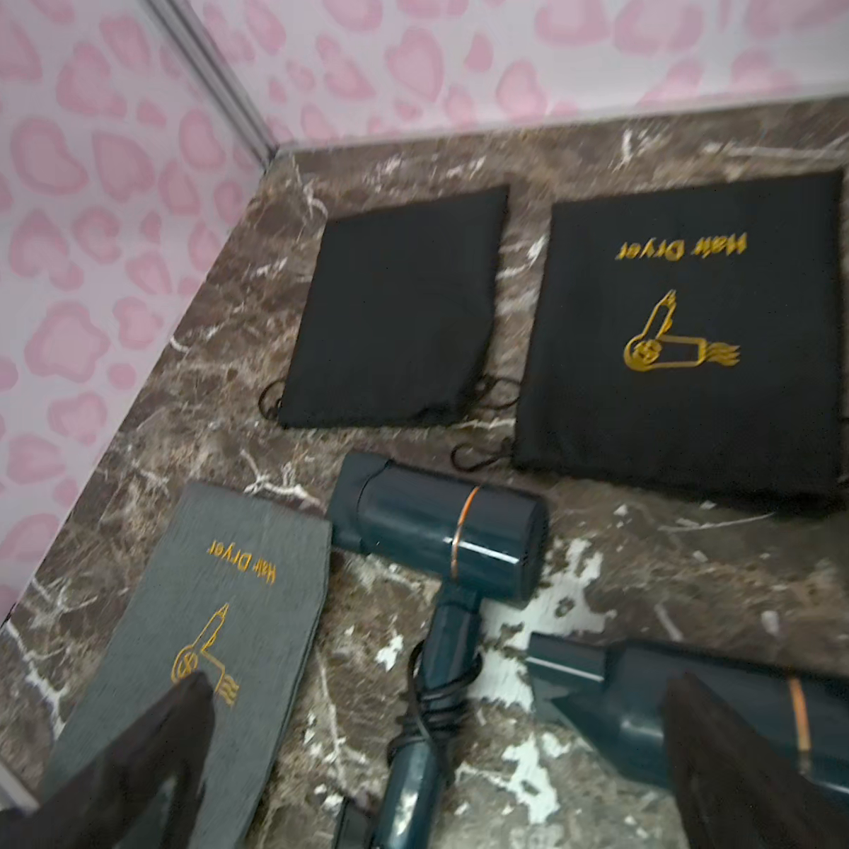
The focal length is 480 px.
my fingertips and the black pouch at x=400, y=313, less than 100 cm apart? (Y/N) Y
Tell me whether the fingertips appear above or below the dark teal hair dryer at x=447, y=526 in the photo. below
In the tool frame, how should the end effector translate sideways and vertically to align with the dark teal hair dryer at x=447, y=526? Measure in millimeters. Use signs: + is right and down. 5, 94
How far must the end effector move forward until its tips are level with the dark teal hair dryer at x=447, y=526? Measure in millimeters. 174
